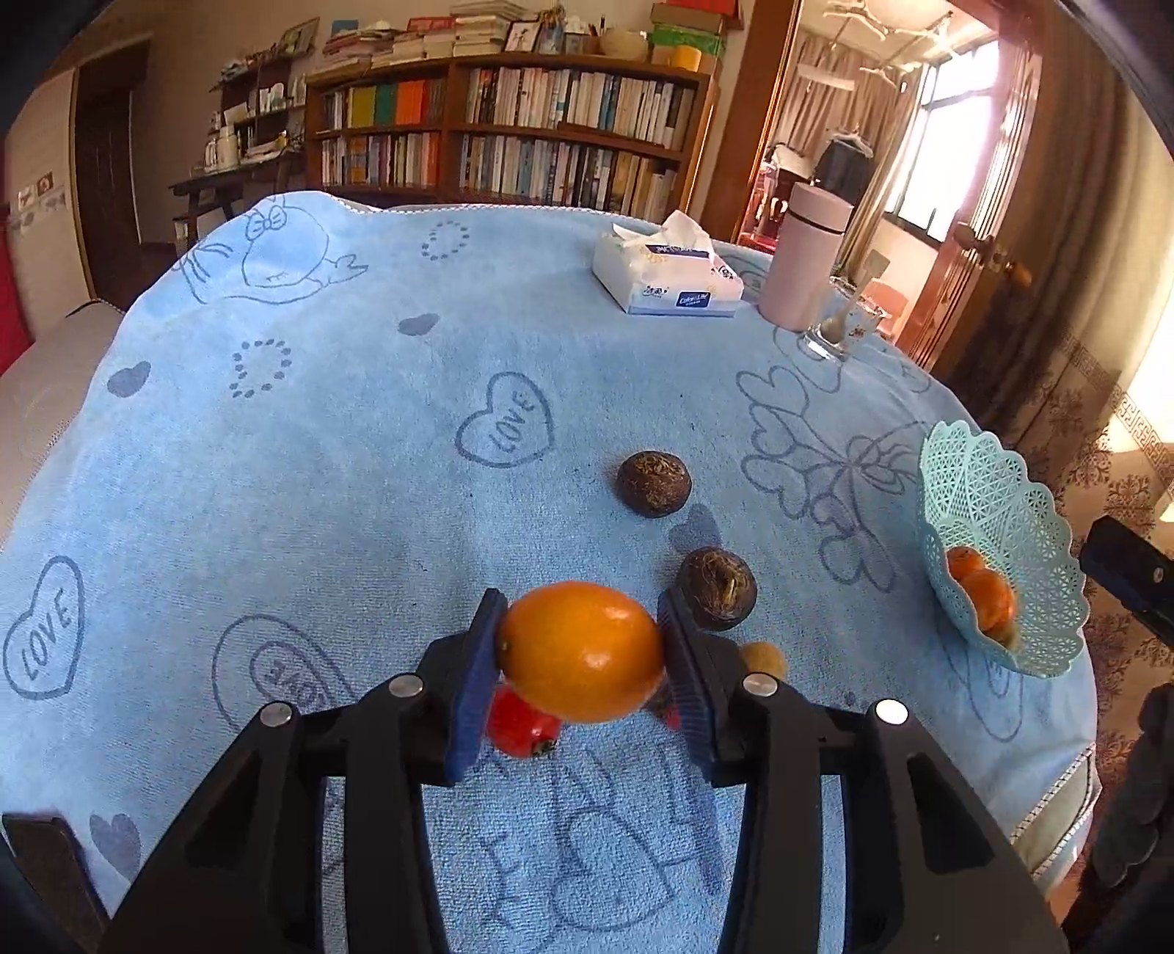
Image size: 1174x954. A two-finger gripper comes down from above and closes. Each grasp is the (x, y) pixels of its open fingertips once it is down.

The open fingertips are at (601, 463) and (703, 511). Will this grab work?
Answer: Yes

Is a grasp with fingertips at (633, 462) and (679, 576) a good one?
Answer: No

